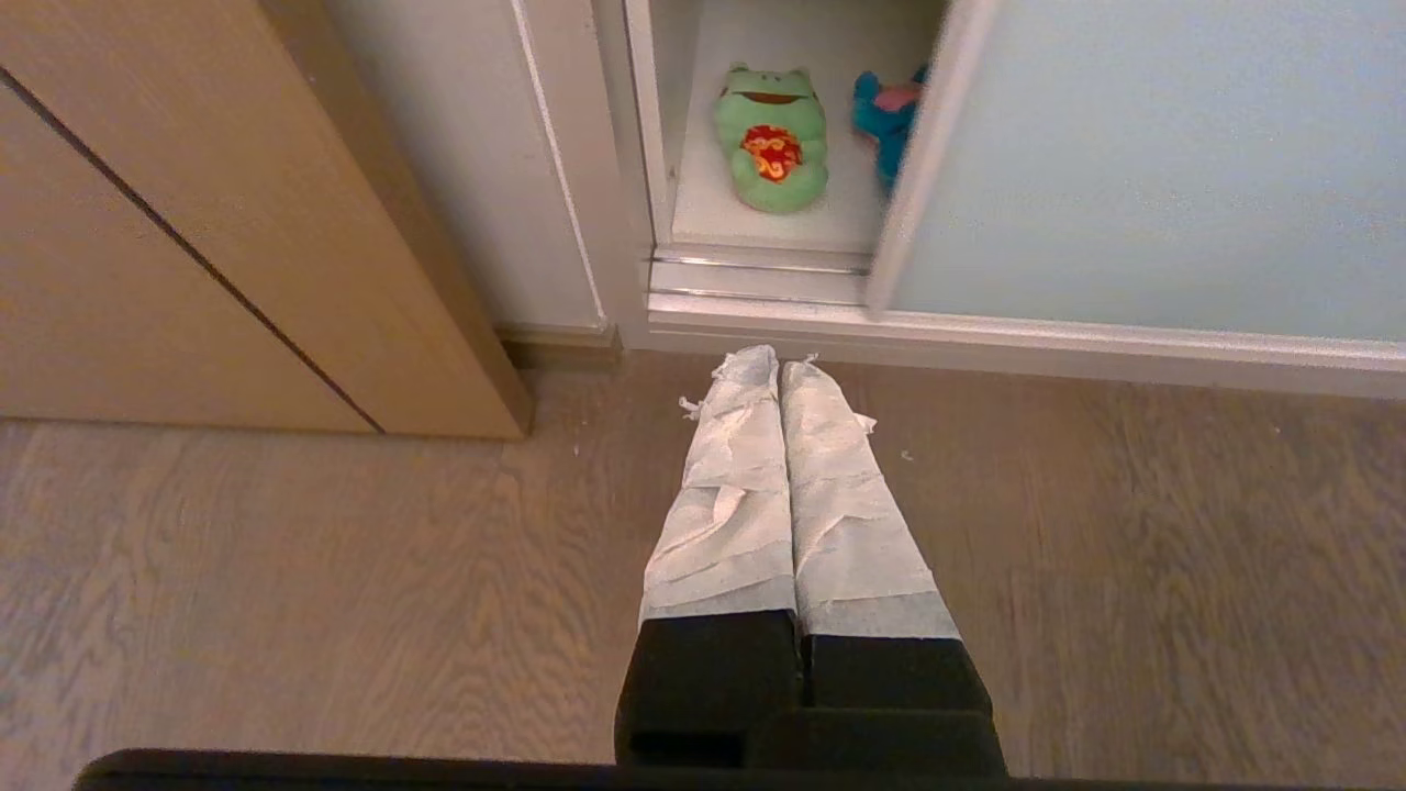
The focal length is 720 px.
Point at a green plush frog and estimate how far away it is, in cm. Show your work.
Pixel: (769, 117)
Endpoints: (765, 72), (776, 212)
Size in pixels = sqrt((776 - 765)**2 + (212 - 72)**2) = 140 px
Physical size ~ 15.9 cm
Depth = focal length * physical size / size in pixels = 720 * 15.9 / 140 = 81.8 cm
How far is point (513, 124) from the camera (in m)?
0.51
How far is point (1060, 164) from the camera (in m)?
0.54
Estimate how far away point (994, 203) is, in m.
0.59
